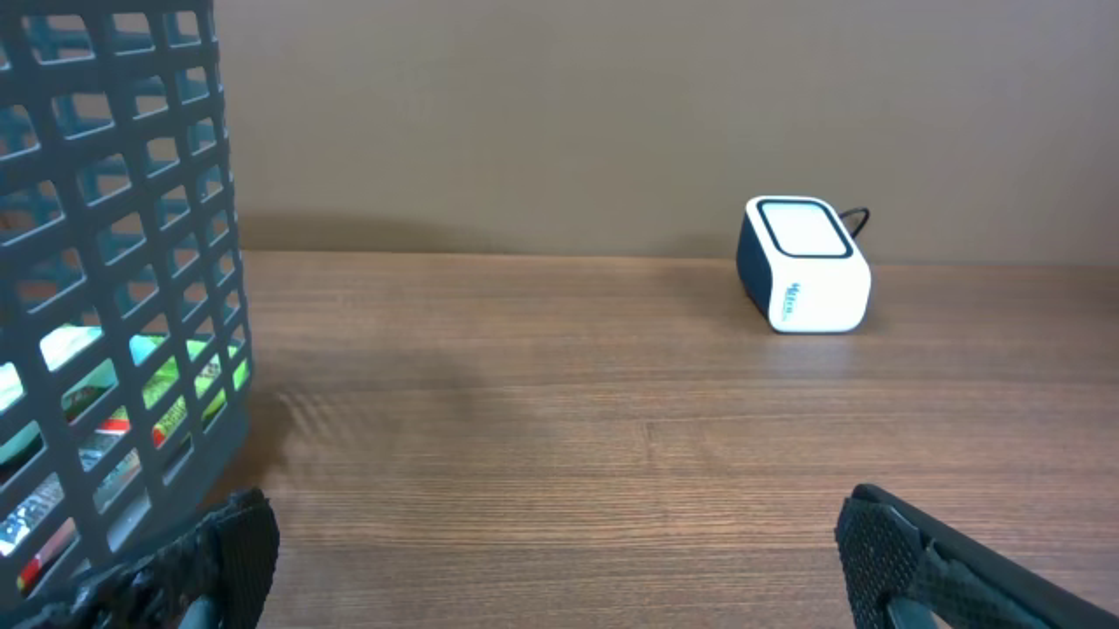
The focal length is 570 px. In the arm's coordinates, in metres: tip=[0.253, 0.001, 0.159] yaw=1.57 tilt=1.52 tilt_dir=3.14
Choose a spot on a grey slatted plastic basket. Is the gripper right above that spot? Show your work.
Grey slatted plastic basket: pixel (118, 219)
Where the gripper would land: below the image
Error right in the image ~ -0.165 m
Error up in the image ~ 0.134 m
Image right, in the arm's axes = (cos(yaw), sin(yaw)) = (cos(1.57), sin(1.57)) = (0.001, 1.000)
Image up, in the arm's axes = (-sin(yaw), cos(yaw)) = (-1.000, 0.001)
Move = error right * image right + error up * image up = -0.165 * (0.001, 1.000) + 0.134 * (-1.000, 0.001) = (-0.134, -0.165) m
Target = tip + move = (0.253, 0.001) + (-0.134, -0.165) = (0.119, -0.164) m
Length of the move = sqrt((-0.134)**2 + (-0.165)**2) = 0.213 m
Lined up (within 0.02 m)? 0.213 >= 0.02, so no
